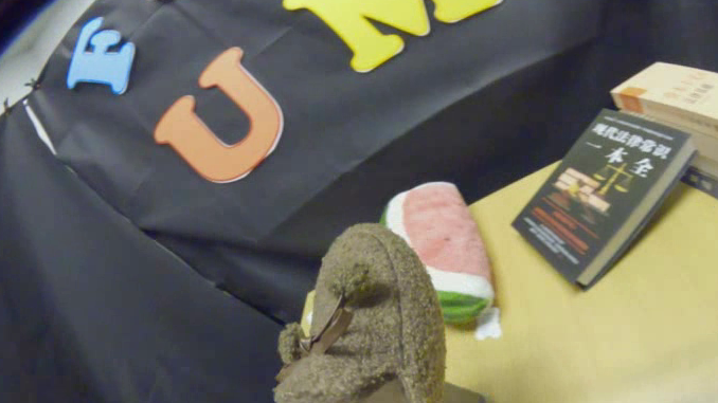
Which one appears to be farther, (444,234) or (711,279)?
(444,234)

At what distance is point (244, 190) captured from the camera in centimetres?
82.0

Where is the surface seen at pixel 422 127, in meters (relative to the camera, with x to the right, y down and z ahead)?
(0.122, -0.180, 0.690)

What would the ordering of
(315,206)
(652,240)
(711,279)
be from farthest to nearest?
(315,206)
(652,240)
(711,279)

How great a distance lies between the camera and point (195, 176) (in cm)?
82.0

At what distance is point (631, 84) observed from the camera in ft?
1.417

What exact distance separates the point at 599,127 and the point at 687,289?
308mm

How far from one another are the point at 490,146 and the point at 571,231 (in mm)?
346

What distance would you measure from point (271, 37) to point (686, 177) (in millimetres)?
815

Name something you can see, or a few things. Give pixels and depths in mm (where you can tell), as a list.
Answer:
- brown fleece slipper (368,328)
- dark paperback book (602,197): 366 mm
- watermelon-slice plush (446,250): 434 mm

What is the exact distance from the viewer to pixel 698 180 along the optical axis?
0.984 ft

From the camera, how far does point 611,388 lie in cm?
22.4

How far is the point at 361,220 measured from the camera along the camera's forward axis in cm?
81.4

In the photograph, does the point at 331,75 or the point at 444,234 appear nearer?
the point at 444,234

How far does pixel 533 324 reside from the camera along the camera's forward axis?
1.208ft

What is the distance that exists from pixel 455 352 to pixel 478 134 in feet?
1.630

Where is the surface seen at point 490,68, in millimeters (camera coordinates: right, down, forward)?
(239, -323, 605)

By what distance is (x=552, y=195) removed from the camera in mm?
449
